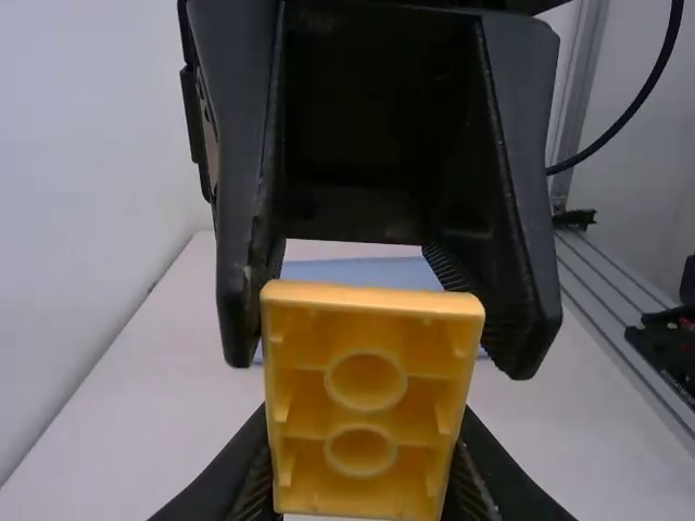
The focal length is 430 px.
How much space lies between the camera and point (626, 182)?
0.863 metres

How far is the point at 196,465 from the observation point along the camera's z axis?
1.366ft

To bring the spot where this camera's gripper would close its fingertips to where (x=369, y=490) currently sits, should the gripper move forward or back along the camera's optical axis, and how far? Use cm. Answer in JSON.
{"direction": "back", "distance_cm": 1.9}

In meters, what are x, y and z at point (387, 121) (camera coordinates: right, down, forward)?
(0.009, -0.041, 0.120)

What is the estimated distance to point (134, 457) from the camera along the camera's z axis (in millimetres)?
425

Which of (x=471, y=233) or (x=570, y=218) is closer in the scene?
(x=471, y=233)

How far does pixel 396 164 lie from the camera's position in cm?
12.9

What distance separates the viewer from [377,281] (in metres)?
0.733

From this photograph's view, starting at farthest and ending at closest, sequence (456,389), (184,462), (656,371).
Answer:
(656,371) > (184,462) > (456,389)

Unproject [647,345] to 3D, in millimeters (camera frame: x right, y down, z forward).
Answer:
(347, 97, 501)

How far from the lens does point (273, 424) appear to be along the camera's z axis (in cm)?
7.0

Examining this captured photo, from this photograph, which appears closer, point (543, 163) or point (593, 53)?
point (543, 163)

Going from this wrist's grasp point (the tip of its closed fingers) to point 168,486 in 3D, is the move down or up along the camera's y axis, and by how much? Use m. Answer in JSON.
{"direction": "down", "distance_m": 0.175}

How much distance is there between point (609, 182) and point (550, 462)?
667 mm

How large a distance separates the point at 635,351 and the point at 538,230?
1.841ft

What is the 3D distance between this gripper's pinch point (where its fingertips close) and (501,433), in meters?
0.410

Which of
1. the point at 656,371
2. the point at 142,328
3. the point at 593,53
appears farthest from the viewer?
the point at 593,53

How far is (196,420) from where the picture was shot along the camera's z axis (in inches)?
18.36

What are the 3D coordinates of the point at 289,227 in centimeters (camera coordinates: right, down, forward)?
(-2.2, -1.2, 13.7)

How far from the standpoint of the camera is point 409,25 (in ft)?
0.334

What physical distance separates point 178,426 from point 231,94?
1.541ft

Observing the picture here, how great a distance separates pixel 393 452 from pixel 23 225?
534 millimetres

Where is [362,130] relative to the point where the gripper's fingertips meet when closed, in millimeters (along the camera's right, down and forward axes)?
(1, -73, 27)

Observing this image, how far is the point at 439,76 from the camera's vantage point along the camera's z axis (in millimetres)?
110

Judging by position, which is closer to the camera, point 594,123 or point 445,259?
point 445,259

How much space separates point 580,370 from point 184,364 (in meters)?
0.509
